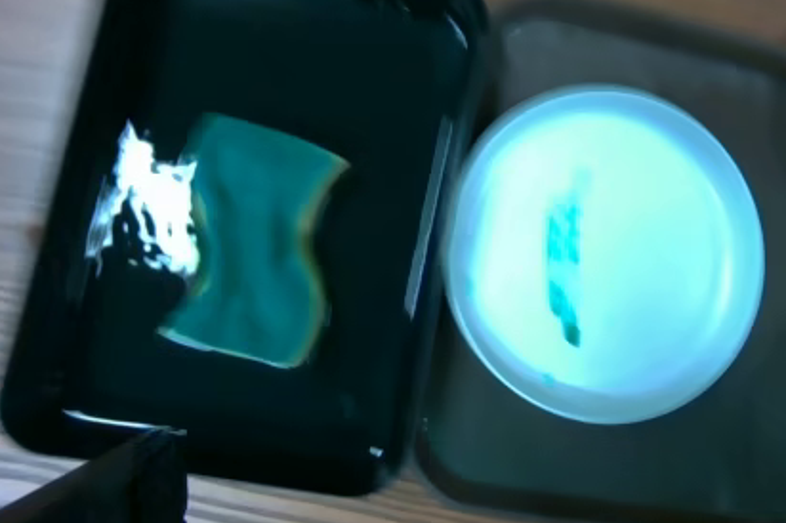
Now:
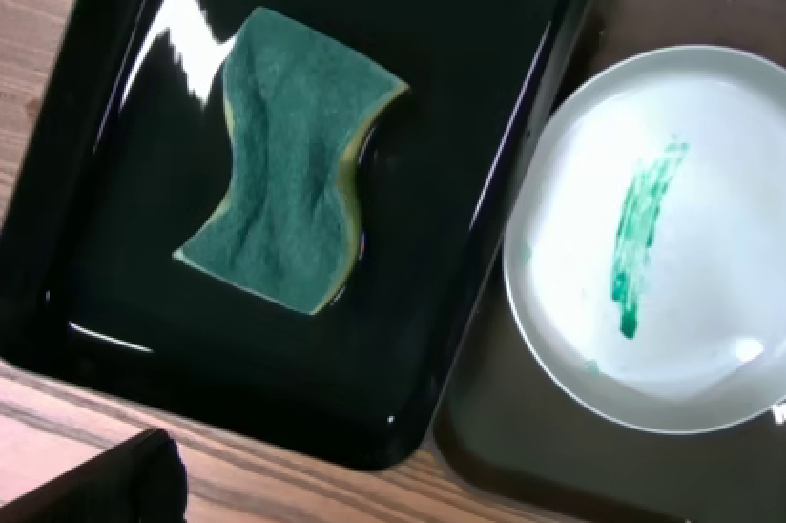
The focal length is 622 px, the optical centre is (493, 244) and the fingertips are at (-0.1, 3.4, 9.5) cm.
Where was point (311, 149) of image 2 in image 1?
[271, 226]
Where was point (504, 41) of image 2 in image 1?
[420, 113]
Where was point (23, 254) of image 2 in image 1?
[37, 351]
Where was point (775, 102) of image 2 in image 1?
[653, 126]
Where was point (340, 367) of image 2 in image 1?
[322, 412]
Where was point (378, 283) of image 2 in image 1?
[345, 330]
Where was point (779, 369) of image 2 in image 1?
[707, 353]
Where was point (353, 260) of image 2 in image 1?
[322, 314]
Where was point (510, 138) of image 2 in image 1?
[440, 189]
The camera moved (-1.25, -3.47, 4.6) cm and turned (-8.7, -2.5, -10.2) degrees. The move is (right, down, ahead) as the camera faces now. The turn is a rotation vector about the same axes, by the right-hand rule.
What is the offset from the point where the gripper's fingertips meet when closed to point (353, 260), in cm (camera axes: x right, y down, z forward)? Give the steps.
Same point in image 1: (322, 314)
Lens distortion: small
Without the rotation = (322, 314) rotated by (8.7, 2.5, 10.2) degrees = (350, 191)
Parallax in y = 191 - 260 = -69 px
Pixels from centre = 191 - 244 = -53 px
Depth = (focal length * move down - pixels from centre * move ahead) / parallax = (622 * (-3.47) - (-53) * 4.6) / (-69) = (-2158.34 - (-243.8)) / (-69) = -1914.54 / (-69) = 27.7 cm
Right of the camera = (x - centre x) * depth / focal length = (353 - 493) * 27.7 / 622 = -6.2 cm
Down from the camera = (y - centre y) * depth / focal length = (260 - 244) * 27.7 / 622 = 0.7 cm
From the fingertips = (right, down, depth) - fingertips = (-6.2, 0.7, 27.7) - (-0.1, 3.4, 9.5) = (-6.1, -2.7, 18.2) cm
Would closing now pinch that exact spot? no
